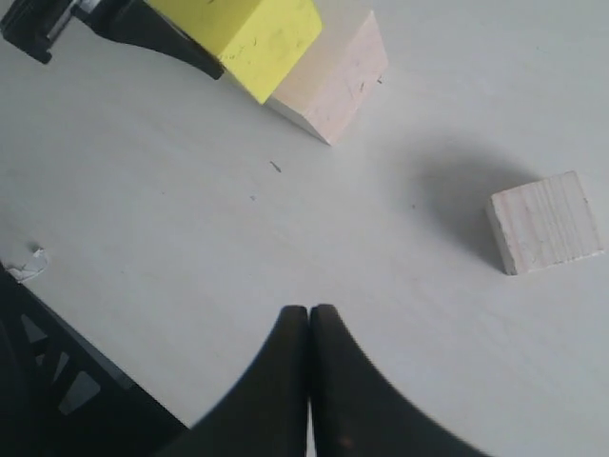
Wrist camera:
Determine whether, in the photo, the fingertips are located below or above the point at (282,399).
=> above
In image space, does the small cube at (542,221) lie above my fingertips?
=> yes
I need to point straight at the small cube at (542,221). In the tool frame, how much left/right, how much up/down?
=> right: 14.1 cm and down: 2.9 cm
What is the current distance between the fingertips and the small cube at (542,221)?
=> approx 21.2 cm
